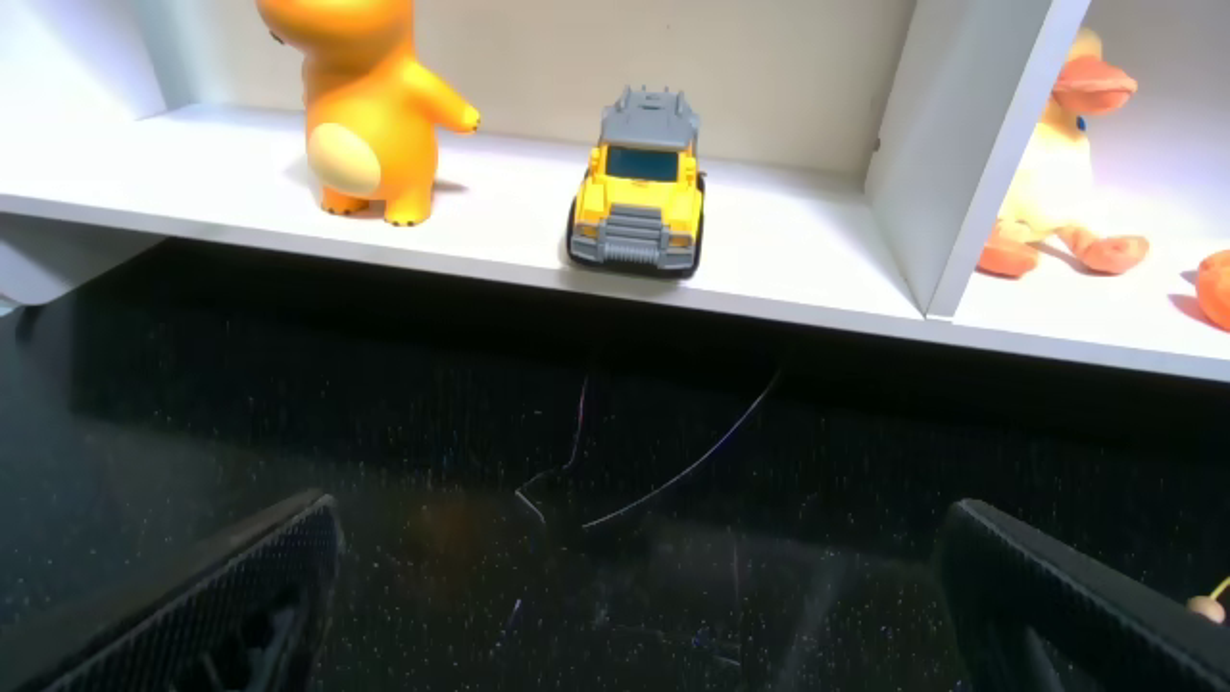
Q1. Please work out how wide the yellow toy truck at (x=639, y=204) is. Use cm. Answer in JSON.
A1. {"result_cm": 5.5}

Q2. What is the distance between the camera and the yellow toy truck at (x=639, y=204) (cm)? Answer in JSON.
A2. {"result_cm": 27.2}

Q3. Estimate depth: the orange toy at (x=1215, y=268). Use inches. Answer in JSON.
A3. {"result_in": 12.2}

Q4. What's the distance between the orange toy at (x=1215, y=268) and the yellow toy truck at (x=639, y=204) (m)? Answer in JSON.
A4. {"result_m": 0.295}

